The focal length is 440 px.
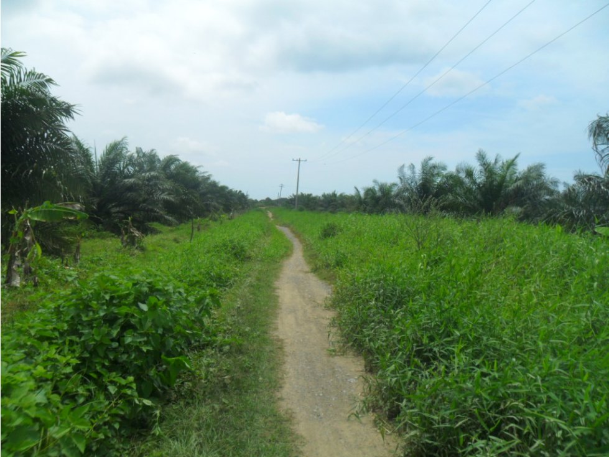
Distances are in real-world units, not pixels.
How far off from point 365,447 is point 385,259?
4.53 metres

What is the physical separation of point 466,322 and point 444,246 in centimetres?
412

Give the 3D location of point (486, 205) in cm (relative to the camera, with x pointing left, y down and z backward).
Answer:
(-738, -92, -1766)

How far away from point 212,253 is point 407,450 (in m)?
8.47

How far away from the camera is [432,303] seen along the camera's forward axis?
4852mm

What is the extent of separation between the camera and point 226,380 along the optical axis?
14.2 feet

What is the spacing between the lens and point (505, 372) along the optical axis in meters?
3.21

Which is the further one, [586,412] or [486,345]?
[486,345]

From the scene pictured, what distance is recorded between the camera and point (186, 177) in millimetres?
29578

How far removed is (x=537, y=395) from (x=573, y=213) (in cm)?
1165

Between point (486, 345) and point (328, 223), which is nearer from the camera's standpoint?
point (486, 345)

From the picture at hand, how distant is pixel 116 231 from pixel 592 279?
16779 millimetres

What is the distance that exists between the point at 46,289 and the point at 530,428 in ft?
22.6

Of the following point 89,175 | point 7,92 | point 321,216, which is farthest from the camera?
point 321,216

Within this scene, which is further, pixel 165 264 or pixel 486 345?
pixel 165 264

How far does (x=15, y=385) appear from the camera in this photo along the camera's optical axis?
8.23 feet

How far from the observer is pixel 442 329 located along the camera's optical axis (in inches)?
170

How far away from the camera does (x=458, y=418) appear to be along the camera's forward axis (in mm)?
3105

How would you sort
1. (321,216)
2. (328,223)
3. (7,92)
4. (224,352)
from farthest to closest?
(321,216) → (328,223) → (7,92) → (224,352)

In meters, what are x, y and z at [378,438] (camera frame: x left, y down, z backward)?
(-0.61, 1.73, -3.60)

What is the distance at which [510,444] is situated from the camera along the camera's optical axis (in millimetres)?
2762

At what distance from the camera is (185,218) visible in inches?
1103

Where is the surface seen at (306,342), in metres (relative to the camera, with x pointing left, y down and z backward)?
(-0.03, 1.55, -5.92)
